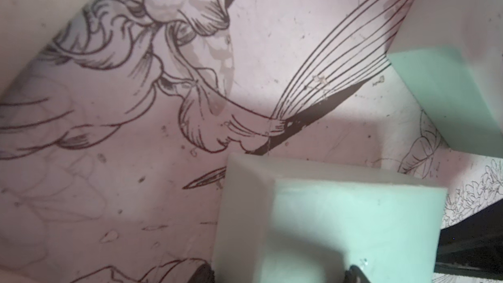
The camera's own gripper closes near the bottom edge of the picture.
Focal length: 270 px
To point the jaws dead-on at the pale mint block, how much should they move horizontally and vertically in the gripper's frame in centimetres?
Needs 8.6cm to the right and 5.9cm up to point at the pale mint block.
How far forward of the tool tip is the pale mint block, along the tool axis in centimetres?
Estimated 5.9cm.
